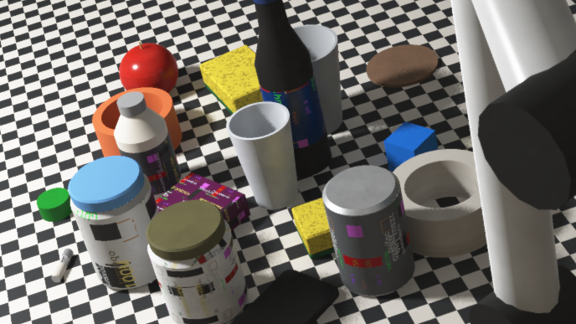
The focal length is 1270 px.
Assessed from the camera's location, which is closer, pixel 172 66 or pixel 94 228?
pixel 94 228

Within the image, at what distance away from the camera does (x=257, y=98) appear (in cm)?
151.9

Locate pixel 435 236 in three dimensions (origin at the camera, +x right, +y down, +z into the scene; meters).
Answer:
(0.144, 0.073, 1.244)

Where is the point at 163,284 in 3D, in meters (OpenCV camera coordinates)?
(-0.119, 0.117, 1.217)

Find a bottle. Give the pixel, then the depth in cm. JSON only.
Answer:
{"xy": [146, 142], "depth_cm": 137.2}

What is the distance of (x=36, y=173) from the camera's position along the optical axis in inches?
59.83

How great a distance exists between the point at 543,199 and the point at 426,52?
0.931m

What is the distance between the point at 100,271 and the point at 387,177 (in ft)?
1.058

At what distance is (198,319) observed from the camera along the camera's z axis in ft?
4.027

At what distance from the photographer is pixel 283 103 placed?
135.1cm

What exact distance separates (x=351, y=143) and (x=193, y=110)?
22.7 cm

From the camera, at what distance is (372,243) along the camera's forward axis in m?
1.188

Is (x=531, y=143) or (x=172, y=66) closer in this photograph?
(x=531, y=143)

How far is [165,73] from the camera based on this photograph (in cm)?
156.2

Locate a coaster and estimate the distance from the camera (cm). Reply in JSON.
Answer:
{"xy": [402, 65], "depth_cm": 154.2}

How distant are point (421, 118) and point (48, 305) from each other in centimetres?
46.9

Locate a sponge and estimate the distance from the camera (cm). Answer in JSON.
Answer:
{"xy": [233, 79], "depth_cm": 153.9}

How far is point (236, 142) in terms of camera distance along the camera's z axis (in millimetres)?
1321

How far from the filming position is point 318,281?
1.254 meters
